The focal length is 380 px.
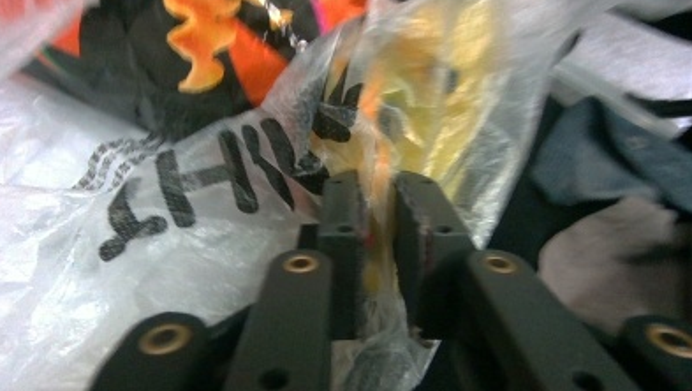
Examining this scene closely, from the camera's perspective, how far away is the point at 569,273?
10.36 inches

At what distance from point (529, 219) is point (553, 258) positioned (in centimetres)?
3.1

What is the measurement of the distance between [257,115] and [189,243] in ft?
0.222

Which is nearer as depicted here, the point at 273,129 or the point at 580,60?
the point at 273,129

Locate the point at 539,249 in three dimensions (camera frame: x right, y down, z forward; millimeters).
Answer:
(136, 38, 270)

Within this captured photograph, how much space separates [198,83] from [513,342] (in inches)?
6.91

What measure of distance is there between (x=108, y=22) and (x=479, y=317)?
210 millimetres

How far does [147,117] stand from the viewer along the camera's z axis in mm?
191

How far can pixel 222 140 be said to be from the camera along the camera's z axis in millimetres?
182

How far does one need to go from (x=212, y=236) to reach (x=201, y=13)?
10.5 cm

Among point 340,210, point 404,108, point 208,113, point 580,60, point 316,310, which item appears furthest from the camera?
point 580,60

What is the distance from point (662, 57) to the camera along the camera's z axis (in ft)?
4.308

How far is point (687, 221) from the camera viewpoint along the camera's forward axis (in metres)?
0.275

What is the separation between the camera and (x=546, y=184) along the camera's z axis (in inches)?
11.39

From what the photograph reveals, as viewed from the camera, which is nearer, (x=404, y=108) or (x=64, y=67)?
(x=404, y=108)

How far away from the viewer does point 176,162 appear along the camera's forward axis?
0.183 m

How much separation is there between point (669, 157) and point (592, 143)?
0.059m

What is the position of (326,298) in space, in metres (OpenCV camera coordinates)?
(-0.003, 0.017, 0.062)

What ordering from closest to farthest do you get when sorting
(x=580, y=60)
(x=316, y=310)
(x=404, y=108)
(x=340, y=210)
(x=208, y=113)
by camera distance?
(x=316, y=310)
(x=340, y=210)
(x=404, y=108)
(x=208, y=113)
(x=580, y=60)

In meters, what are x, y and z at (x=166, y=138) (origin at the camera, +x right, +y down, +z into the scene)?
(-0.091, -0.029, 0.193)

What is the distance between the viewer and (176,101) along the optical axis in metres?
0.185

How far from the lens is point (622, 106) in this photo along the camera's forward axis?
1.155 meters

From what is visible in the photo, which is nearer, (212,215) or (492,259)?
(492,259)
